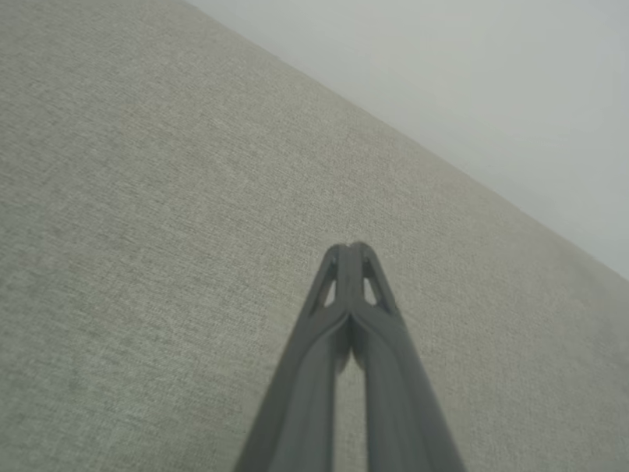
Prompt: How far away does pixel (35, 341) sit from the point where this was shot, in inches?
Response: ~6.5in

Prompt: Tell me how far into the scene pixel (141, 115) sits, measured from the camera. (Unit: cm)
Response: ~26.5cm

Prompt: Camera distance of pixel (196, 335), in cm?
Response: ~19.2cm

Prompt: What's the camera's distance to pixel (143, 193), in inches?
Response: ~9.0in

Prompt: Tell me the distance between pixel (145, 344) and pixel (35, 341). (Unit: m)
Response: ~0.040m

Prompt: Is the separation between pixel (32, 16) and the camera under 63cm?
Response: yes

